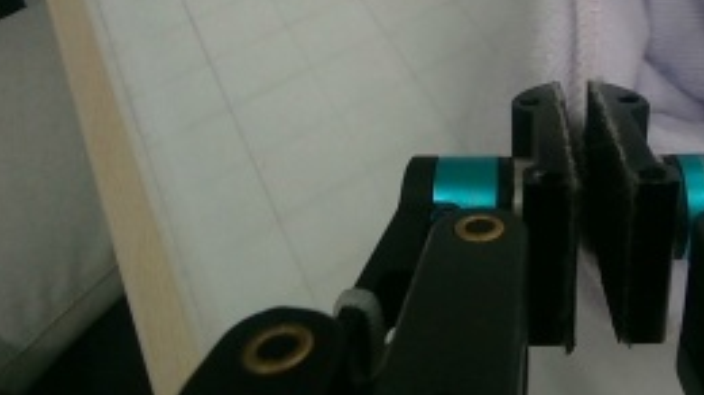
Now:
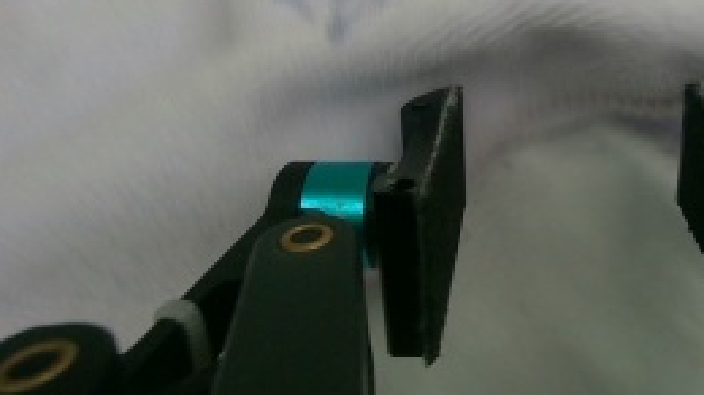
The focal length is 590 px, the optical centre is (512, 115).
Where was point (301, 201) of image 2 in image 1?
on the gripper
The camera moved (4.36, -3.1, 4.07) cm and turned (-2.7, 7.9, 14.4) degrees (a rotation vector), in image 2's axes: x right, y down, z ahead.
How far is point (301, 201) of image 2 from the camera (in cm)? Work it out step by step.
Match in image 1: it moves with the camera, so can't triangulate
Depth: about 8.1 cm
